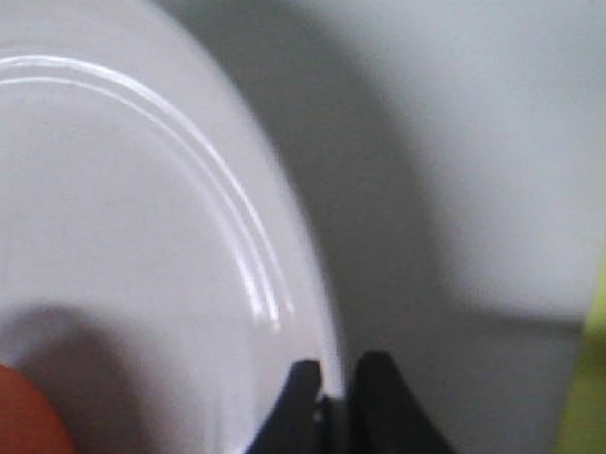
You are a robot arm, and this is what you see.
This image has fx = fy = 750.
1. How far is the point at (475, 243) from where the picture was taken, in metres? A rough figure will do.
0.14 metres
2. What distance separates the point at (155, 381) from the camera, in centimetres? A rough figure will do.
15 centimetres
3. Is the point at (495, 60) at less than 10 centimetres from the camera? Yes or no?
No
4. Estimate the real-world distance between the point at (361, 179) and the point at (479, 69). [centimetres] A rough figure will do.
3 centimetres
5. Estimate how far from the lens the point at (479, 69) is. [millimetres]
145 millimetres
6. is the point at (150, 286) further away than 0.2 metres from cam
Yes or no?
No
